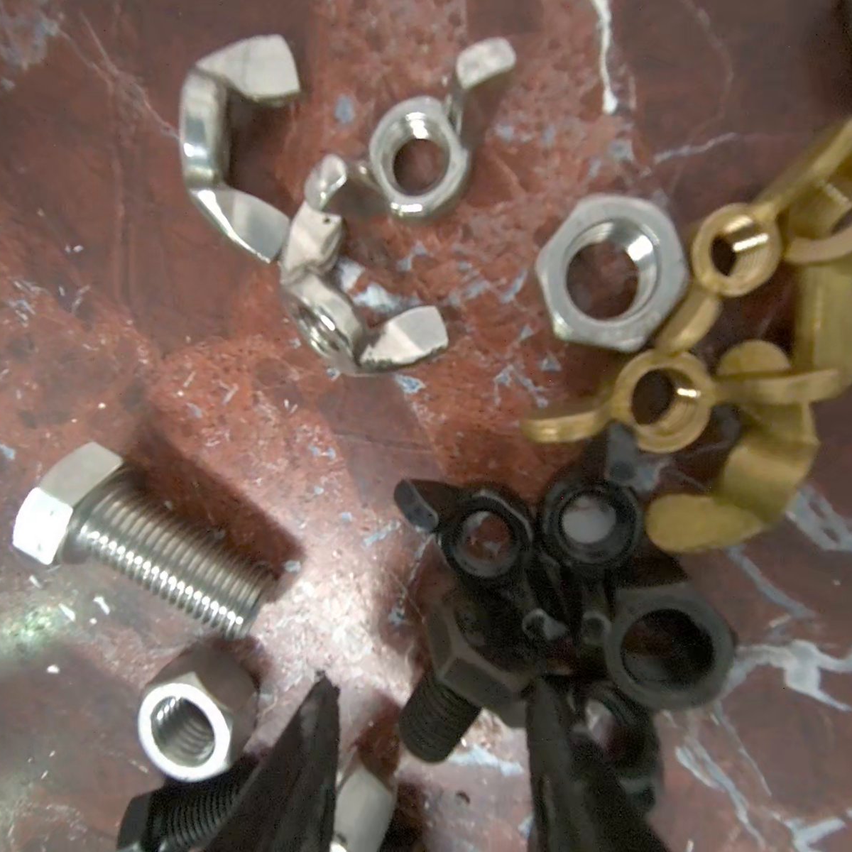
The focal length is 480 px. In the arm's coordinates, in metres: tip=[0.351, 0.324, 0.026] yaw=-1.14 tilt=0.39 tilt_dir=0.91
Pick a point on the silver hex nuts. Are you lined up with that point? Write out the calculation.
Silver hex nuts: at (612, 272)
Going straight down, the gripper lands at: (426, 688)
Error right in the picture ≈ 0.034 m
Error up in the picture ≈ 0.079 m
Picture right, in the arm's axes = (cos(yaw), sin(yaw)) = (cos(-1.14), sin(-1.14)) = (0.418, -0.909)
Picture up, in the arm's axes = (-sin(yaw), cos(yaw)) = (0.909, 0.418)
Move = error right × picture right + error up × picture up = 0.034 × (0.418, -0.909) + 0.079 × (0.909, 0.418) = (0.086, 0.002) m
Target = tip + move = (0.351, 0.324) + (0.086, 0.002) = (0.437, 0.326) m
Length of the move = √(0.086² + 0.002²) = 0.086 m
Lined up (within 0.02 m)? 0.086 ≥ 0.02, so no
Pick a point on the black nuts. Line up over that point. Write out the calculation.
Black nuts: at (667, 648)
Going straight down, the gripper lands at: (426, 688)
Error right in the picture ≈ 0.047 m
Error up in the picture ≈ 0.010 m
Picture right, in the arm's axes = (cos(yaw), sin(yaw)) = (cos(-1.14), sin(-1.14)) = (0.418, -0.909)
Picture up, in the arm's axes = (-sin(yaw), cos(yaw)) = (0.909, 0.418)
Move = error right × picture right + error up × picture up = 0.047 × (0.418, -0.909) + 0.010 × (0.909, 0.418) = (0.029, -0.039) m
Target = tip + move = (0.351, 0.324) + (0.029, -0.039) = (0.380, 0.285) m
Length of the move = √(0.029² + (-0.039)²) = 0.049 m
Lined up before moving (within 0.02 m)? 0.049 ≥ 0.02, so no
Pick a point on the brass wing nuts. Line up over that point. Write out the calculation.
Brass wing nuts: at (834, 334)
Going straight down, the gripper lands at: (426, 688)
Error right in the picture ≈ 0.069 m
Error up in the picture ≈ 0.066 m
Picture right, in the arm's axes = (cos(yaw), sin(yaw)) = (cos(-1.14), sin(-1.14)) = (0.418, -0.909)
Picture up, in the arm's axes = (-sin(yaw), cos(yaw)) = (0.909, 0.418)
Move = error right × picture right + error up × picture up = 0.069 × (0.418, -0.909) + 0.066 × (0.909, 0.418) = (0.089, -0.035) m
Target = tip + move = (0.351, 0.324) + (0.089, -0.035) = (0.440, 0.289) m
Length of the move = √(0.089² + (-0.035)²) = 0.096 m
Lined up before moving (within 0.02 m)? 0.096 ≥ 0.02, so no
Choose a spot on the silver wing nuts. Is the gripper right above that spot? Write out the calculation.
Silver wing nuts: at (204, 140)
Going straight down, the gripper lands at: (426, 688)
Error right in the picture ≈ -0.040 m
Error up in the picture ≈ 0.100 m
Picture right, in the arm's axes = (cos(yaw), sin(yaw)) = (cos(-1.14), sin(-1.14)) = (0.418, -0.909)
Picture up, in the arm's axes = (-sin(yaw), cos(yaw)) = (0.909, 0.418)
Move = error right × picture right + error up × picture up = -0.040 × (0.418, -0.909) + 0.100 × (0.909, 0.418) = (0.074, 0.078) m
Target = tip + move = (0.351, 0.324) + (0.074, 0.078) = (0.425, 0.402) m
Length of the move = √(0.074² + 0.078²) = 0.108 m
Lined up (within 0.02 m)? 0.108 ≥ 0.02, so no
